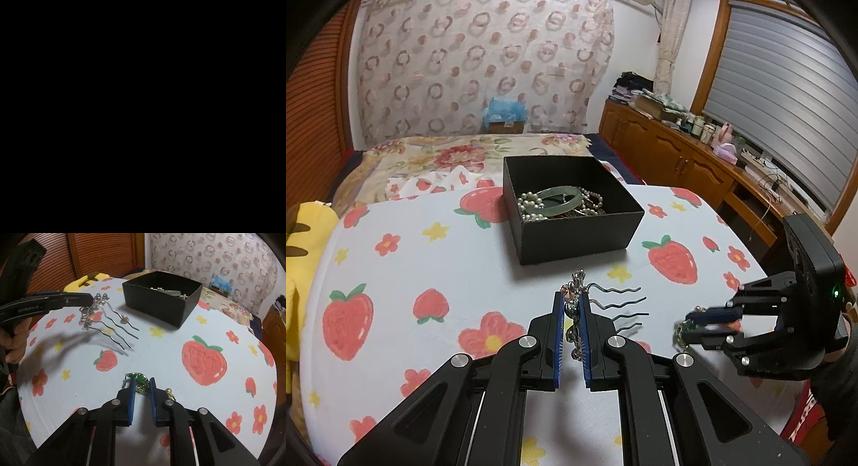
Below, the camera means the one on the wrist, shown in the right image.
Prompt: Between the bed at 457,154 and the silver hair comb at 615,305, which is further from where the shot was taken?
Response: bed

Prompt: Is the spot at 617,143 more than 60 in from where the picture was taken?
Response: Yes

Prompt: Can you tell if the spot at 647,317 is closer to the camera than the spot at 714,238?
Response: Yes

